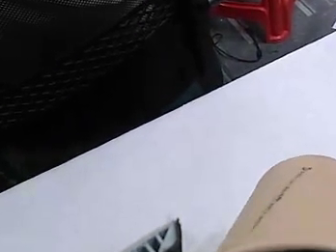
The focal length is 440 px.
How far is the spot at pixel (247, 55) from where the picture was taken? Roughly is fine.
112cm.
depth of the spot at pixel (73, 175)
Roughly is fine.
39cm.
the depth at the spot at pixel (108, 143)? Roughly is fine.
40cm.
